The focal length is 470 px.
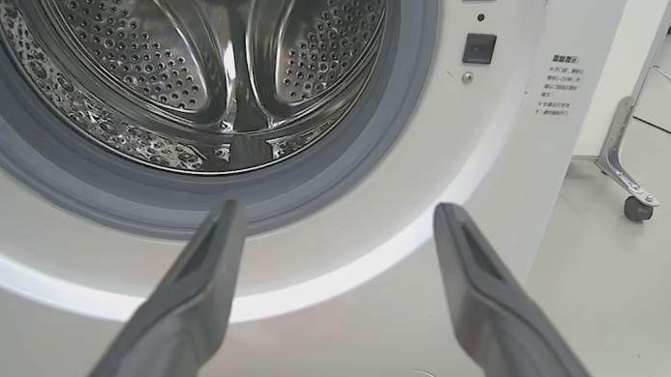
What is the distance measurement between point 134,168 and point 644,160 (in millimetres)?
1371

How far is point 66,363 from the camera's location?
1.312 feet

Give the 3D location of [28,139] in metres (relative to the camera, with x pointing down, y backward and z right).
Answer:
(-0.034, -0.329, -0.212)

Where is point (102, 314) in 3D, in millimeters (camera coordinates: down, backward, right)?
(100, -381, -184)

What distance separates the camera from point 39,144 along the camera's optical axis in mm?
334

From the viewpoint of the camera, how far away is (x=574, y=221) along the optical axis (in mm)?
1001

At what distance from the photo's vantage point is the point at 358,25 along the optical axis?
327mm

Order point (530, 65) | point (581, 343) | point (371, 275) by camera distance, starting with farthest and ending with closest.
point (581, 343) > point (371, 275) > point (530, 65)

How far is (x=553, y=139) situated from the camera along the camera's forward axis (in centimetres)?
35.1

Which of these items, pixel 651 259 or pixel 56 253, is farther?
pixel 651 259

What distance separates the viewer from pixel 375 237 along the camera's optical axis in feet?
1.323

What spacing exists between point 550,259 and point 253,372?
0.645 m

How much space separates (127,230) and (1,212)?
0.286 ft

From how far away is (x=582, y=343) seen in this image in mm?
737

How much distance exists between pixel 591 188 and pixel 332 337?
92.8 centimetres

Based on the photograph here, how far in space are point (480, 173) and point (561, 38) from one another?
114 mm

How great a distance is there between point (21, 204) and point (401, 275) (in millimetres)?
306

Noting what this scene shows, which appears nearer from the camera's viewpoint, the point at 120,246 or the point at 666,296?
the point at 120,246

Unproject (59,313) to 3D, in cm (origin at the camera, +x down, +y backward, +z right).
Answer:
(9.7, -37.4, -21.4)

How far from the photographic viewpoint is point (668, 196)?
116.0cm

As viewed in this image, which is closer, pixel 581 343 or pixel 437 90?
pixel 437 90

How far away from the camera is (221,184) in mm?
385

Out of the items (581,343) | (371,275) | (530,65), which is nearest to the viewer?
(530,65)
